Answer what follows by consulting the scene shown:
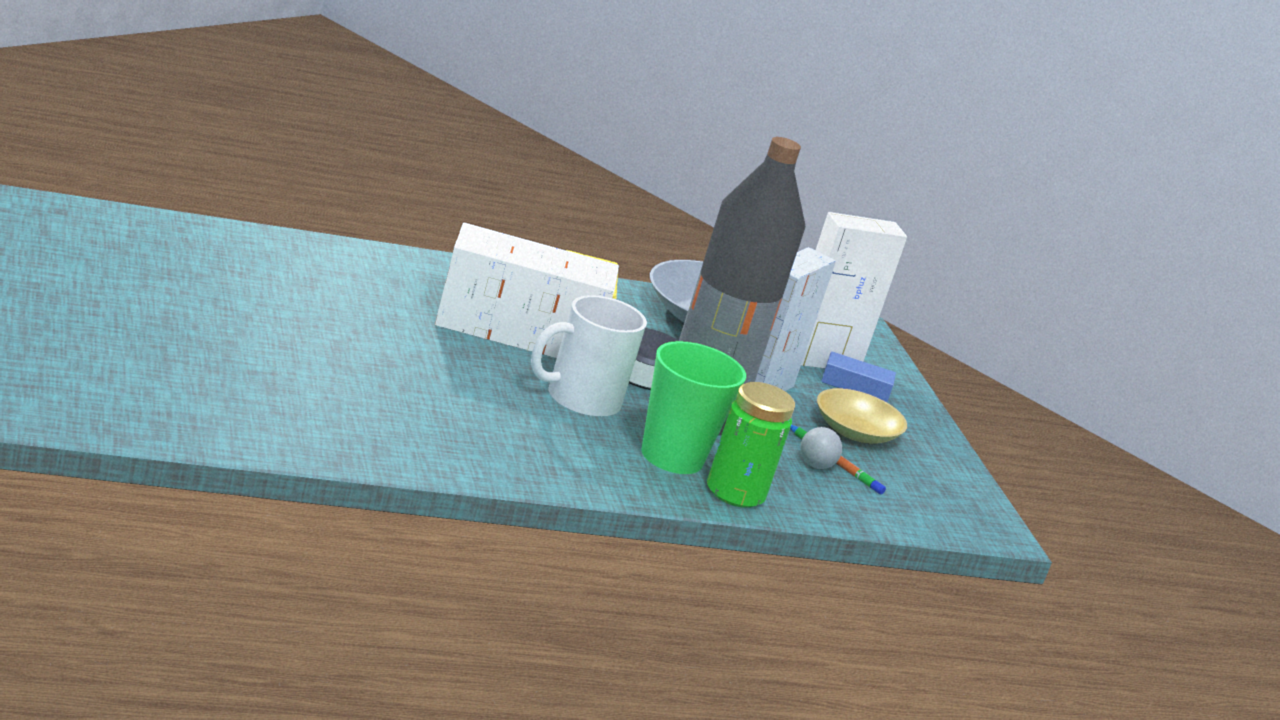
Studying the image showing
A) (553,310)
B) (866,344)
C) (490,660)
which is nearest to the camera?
(553,310)

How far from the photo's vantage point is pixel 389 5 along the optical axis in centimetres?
551.2

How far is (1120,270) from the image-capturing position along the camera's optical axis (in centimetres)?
446.8

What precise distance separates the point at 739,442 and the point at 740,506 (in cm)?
7.0

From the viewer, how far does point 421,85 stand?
5381mm

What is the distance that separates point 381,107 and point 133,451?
3.352 meters

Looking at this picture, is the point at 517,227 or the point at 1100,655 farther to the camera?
the point at 517,227

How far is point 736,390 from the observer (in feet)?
6.872

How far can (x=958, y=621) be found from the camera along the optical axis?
12.160ft

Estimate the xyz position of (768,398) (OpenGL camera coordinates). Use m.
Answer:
(0.123, -0.037, -2.069)

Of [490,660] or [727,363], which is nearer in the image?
[727,363]

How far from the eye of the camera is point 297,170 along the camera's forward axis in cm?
468.7

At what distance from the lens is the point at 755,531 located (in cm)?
207.6

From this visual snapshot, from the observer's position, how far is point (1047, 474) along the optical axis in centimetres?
433.3

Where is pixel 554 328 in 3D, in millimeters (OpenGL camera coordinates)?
(-85, 31, -2155)

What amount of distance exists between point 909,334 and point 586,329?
271.8 centimetres

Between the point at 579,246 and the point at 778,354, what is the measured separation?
2.467m
